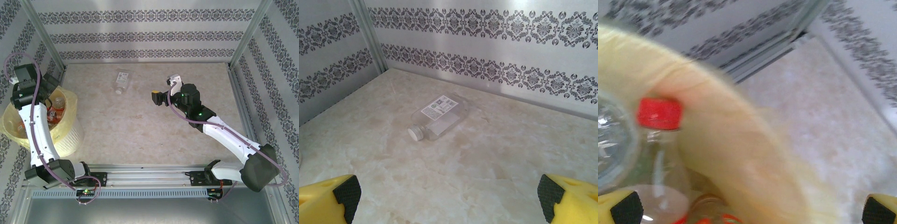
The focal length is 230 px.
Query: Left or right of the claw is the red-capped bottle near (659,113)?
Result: left
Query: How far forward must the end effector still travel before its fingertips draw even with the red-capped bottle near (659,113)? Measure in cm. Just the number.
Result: 7.0
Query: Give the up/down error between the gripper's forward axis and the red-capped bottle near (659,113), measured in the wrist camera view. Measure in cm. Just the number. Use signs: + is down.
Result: -0.9
